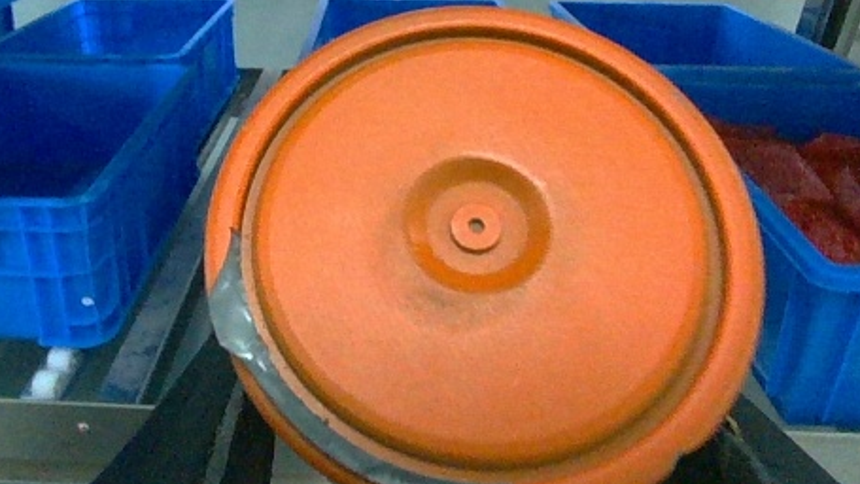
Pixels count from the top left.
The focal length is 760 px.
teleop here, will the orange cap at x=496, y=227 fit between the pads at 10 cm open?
yep

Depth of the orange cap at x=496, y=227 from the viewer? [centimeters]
6.8

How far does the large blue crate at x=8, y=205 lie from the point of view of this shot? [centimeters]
67.1

